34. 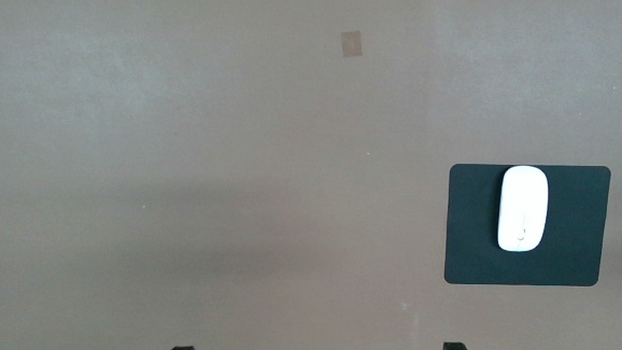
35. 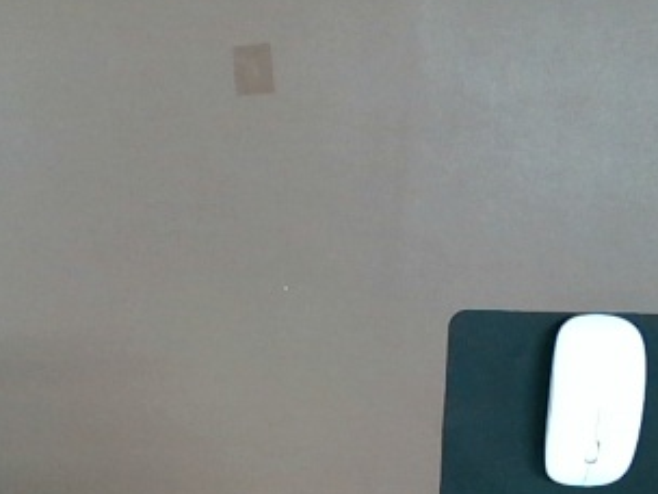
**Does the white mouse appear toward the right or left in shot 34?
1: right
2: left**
1

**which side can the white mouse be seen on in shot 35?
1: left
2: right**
2

